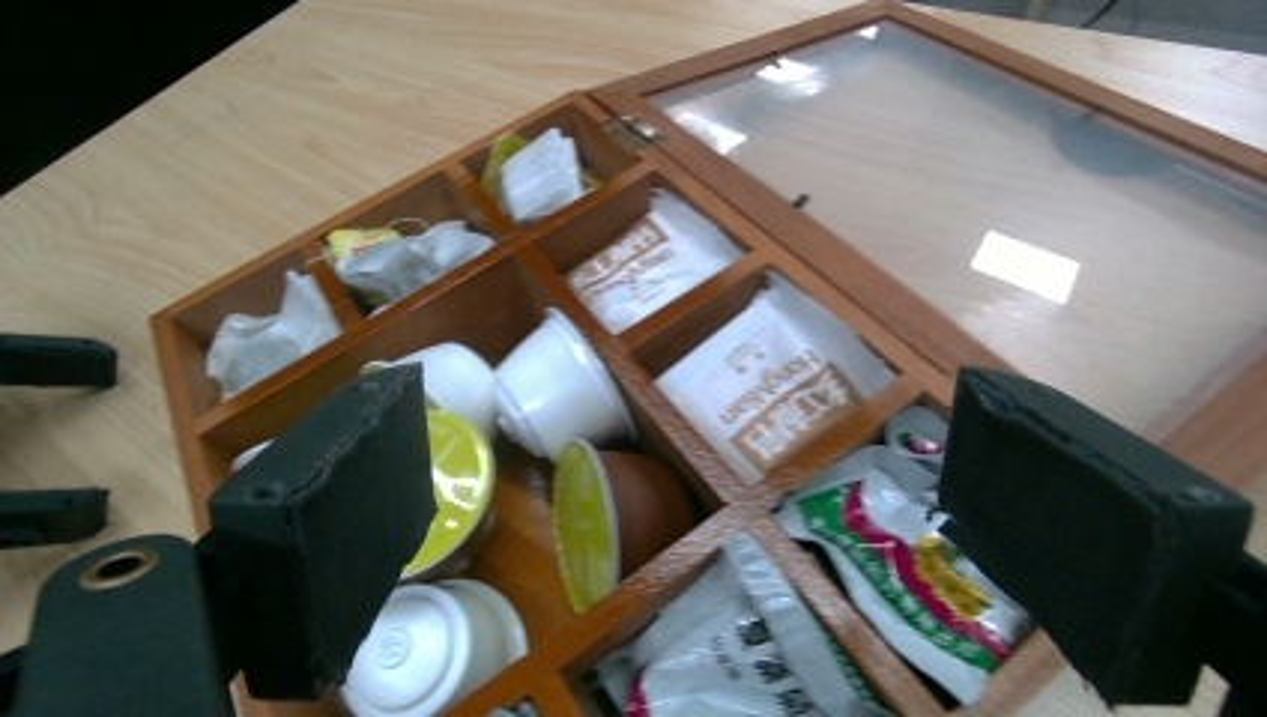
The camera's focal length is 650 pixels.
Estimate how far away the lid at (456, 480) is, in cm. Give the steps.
Real size ≈ 3.9 cm
Edges: (445, 557), (465, 421)
Size in the image = √((465 − 445)² + (557 − 421)²) = 137 px
Distance from the camera = focal length × real size ÷ size in the image = 650 × 3.9 ÷ 137 = 18.5 cm
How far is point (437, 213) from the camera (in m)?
0.270
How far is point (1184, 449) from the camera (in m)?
0.162
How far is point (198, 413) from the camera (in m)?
0.216
